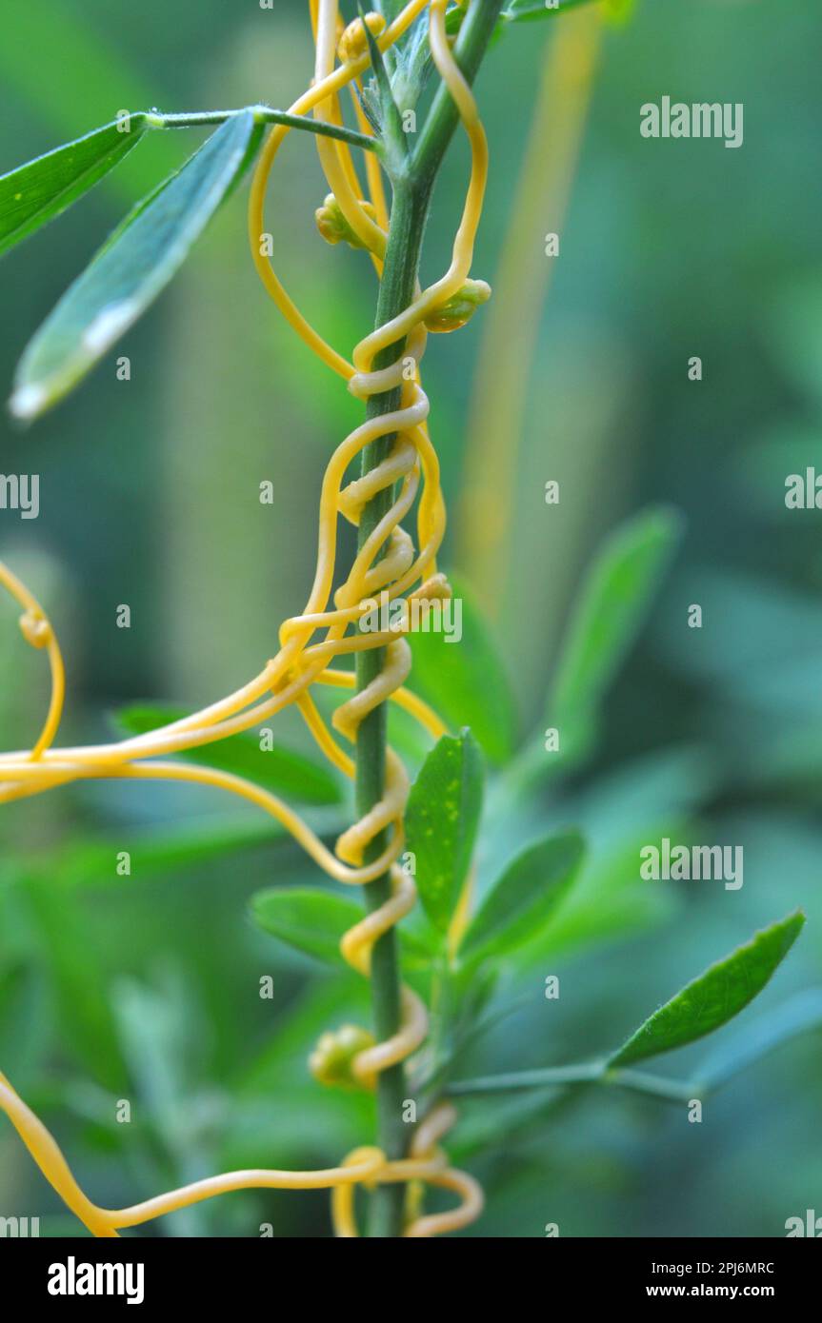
**Question:** What distance is the green leaflet @ (x=131, y=268) from the camera at? Answer in mm. A rough figure will do. Answer in JSON.
**Answer:** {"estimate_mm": 125}

**Question:** How long would a straight line from the surface at (x=383, y=442) to the green leaflet @ (x=131, y=268) be? Answer in mm. A rough figure will do. Answer in JSON.
**Answer:** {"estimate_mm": 29}

**Question:** So how far away from us is the surface at (x=398, y=1115) in this picture? Answer in mm. A rough figure will do. Answer in JSON.
**Answer:** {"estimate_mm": 168}

**Question:** Work out how far the surface at (x=369, y=649) is from the camera's viewpoint. Answer in mm. A rough figure will do. Answer in JSON.
**Answer:** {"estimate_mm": 151}

**Question:** Distance of the surface at (x=383, y=442) from camera < 300 millimeters? Answer in JSON.
**Answer:** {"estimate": true}

